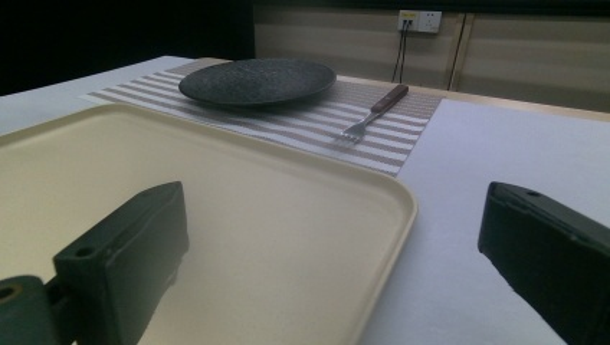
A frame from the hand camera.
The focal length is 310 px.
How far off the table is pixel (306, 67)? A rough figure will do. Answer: ~2 centimeters
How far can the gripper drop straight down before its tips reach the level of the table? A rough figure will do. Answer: ~7 centimeters
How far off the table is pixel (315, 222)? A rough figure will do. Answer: ~0 centimeters
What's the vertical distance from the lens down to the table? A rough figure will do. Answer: ~14 centimeters
